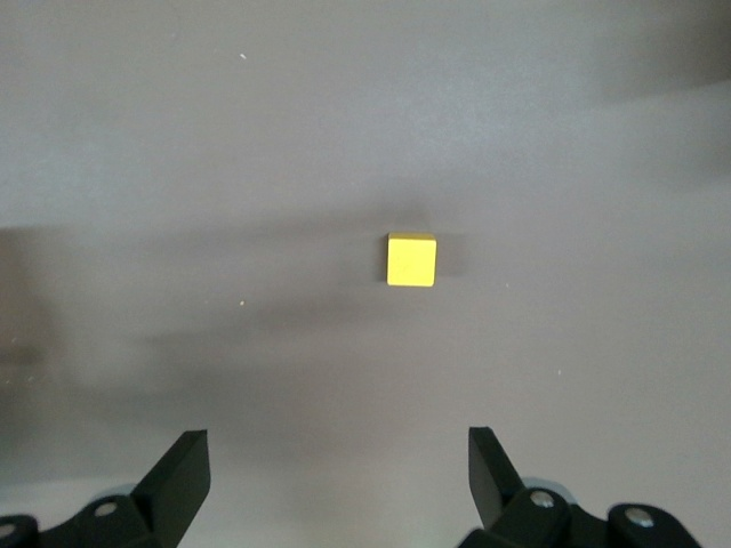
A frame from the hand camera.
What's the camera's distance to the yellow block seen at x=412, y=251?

Around 467 millimeters

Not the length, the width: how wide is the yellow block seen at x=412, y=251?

Around 51 millimeters

